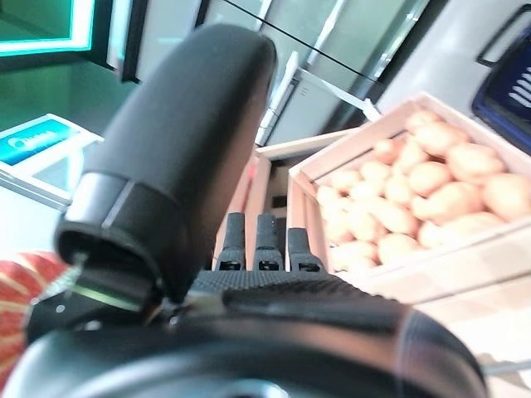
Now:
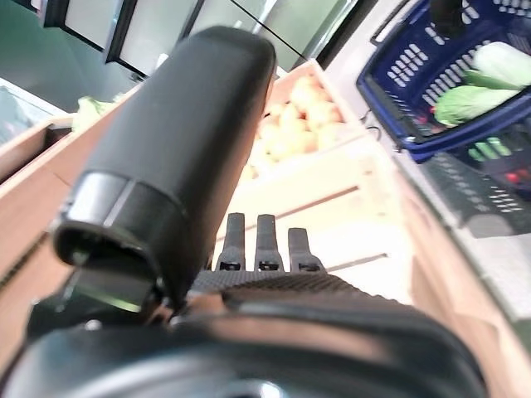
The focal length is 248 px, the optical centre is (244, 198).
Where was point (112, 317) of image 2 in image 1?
on the gripper
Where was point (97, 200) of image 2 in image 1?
on the gripper
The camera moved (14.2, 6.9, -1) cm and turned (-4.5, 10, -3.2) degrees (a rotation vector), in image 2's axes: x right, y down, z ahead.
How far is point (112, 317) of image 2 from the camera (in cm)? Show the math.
Same point in image 1: it moves with the camera, so can't triangulate
Depth by eye: about 4.8 cm
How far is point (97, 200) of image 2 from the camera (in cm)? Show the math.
Same point in image 1: it moves with the camera, so can't triangulate
Depth by eye: about 4.7 cm
